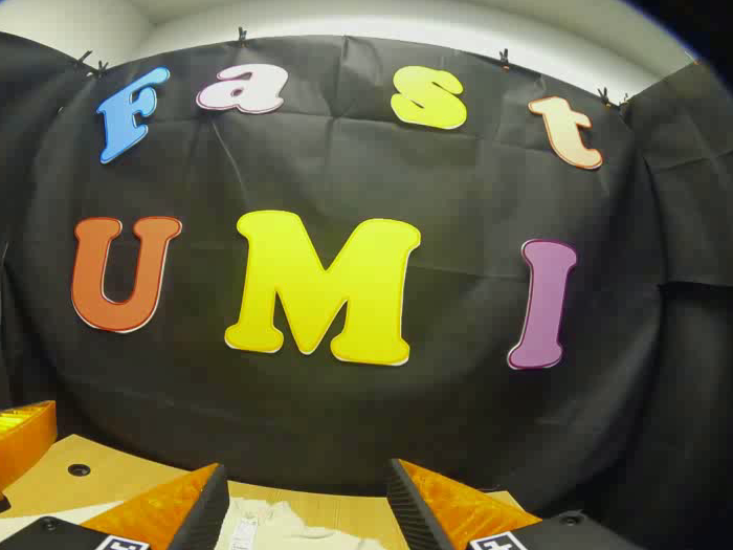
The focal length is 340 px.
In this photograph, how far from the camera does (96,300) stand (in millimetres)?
579

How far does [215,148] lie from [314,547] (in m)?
0.938

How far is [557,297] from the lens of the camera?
66.7 cm

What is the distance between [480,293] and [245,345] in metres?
0.486

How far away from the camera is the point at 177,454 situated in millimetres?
562

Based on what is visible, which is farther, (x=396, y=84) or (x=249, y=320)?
(x=396, y=84)

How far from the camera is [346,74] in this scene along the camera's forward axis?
723 millimetres

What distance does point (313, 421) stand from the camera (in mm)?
606

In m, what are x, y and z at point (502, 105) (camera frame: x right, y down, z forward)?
(0.386, -0.529, 0.752)

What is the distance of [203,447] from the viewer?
0.573 m

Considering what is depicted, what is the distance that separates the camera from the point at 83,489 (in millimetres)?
338

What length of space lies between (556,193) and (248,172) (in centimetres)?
71.6

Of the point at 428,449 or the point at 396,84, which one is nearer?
the point at 428,449

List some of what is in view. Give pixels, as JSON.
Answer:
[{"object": "tabletop", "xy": [129, 491]}]

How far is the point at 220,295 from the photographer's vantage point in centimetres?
62.1

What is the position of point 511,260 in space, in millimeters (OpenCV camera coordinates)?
(311, -43, 672)

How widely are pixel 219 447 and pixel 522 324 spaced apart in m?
0.719
